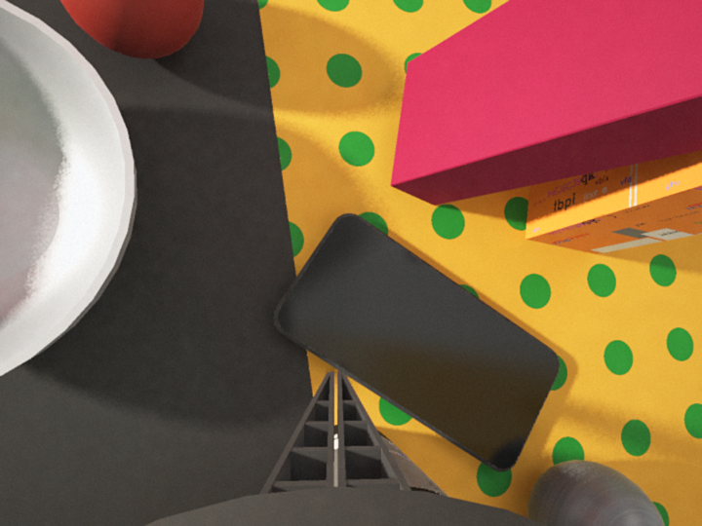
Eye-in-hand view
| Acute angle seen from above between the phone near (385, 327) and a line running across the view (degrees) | 33 |
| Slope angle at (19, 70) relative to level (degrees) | 57 |
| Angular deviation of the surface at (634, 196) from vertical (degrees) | 0 |
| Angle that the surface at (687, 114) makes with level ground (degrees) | 90 |
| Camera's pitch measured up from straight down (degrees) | 14 |
